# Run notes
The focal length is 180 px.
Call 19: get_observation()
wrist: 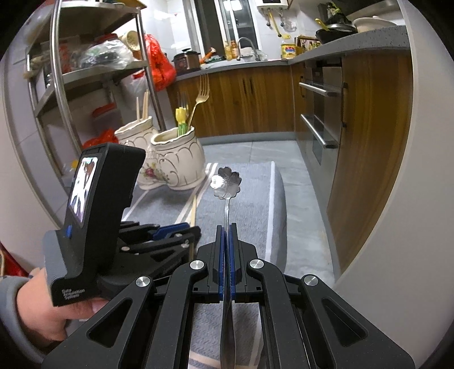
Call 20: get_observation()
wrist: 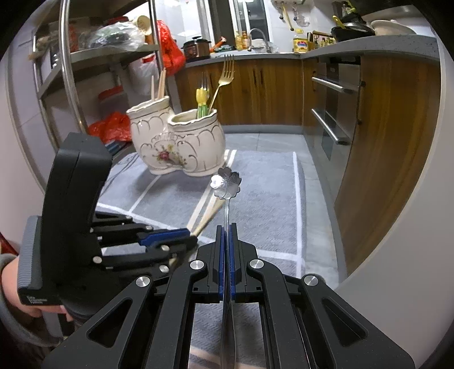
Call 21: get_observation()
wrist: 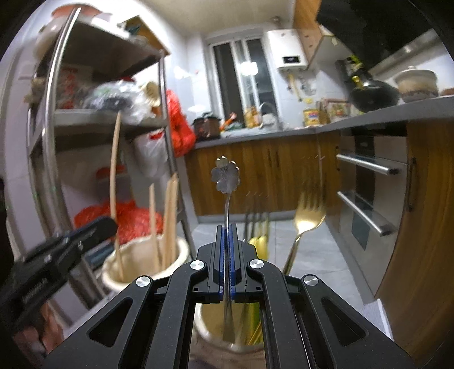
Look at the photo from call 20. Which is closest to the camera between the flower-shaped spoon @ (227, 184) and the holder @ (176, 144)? the flower-shaped spoon
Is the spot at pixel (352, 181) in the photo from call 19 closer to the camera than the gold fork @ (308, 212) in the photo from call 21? no
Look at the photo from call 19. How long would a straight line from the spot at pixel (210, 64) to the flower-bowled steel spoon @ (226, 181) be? 2.178m
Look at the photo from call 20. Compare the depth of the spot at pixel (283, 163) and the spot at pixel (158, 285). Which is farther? the spot at pixel (283, 163)
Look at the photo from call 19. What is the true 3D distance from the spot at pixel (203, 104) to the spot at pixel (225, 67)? 0.431m
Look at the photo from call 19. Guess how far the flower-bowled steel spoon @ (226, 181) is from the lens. 0.148m
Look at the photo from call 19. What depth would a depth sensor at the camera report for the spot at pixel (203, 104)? 1.554m
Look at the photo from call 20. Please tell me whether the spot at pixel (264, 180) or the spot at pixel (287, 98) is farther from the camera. the spot at pixel (287, 98)
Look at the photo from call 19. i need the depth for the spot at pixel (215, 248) 0.093m
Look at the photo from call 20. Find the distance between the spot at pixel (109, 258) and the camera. 0.096m
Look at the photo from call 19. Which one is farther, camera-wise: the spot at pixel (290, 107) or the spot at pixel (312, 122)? the spot at pixel (290, 107)
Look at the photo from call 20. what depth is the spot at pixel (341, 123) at 0.577m
